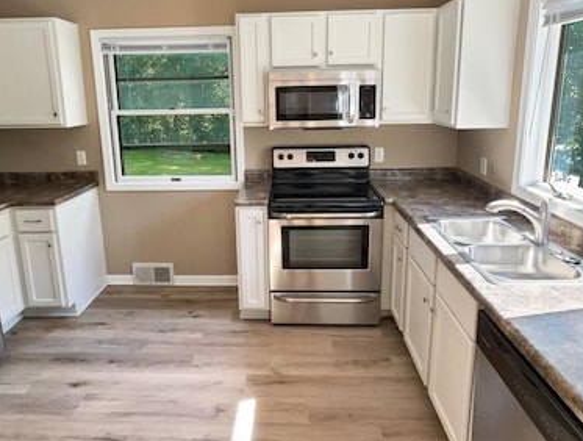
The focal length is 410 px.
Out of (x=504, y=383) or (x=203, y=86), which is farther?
(x=203, y=86)

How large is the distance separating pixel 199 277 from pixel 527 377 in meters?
2.71

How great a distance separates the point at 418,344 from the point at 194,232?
1.94m

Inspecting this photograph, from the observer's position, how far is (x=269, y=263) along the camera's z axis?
2.87 metres

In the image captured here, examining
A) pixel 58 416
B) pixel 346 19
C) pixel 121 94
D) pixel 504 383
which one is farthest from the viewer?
pixel 121 94

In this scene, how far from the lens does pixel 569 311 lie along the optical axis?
139 centimetres

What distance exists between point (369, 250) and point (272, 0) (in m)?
1.98

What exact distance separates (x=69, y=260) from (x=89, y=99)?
1262 millimetres

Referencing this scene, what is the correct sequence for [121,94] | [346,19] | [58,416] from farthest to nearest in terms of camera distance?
[121,94] > [346,19] > [58,416]

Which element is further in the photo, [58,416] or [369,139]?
[369,139]

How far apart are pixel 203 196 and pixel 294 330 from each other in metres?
1.29

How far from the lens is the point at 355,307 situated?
2.93 m

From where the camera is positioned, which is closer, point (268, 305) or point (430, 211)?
point (430, 211)

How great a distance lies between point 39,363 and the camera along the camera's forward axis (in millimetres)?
2594

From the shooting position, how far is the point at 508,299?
4.81ft

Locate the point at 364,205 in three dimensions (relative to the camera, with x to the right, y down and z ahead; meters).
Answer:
(0.48, -0.11, 2.74)

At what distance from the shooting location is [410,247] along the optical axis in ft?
8.10

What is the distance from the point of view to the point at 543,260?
1.90 m

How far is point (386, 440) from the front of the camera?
2.09 meters

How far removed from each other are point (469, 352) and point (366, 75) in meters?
1.84

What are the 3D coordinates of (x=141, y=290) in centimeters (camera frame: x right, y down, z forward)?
(-128, 57, 349)

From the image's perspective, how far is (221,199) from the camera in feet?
11.1

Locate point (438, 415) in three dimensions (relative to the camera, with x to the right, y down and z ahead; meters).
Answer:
(0.70, 0.92, 2.12)
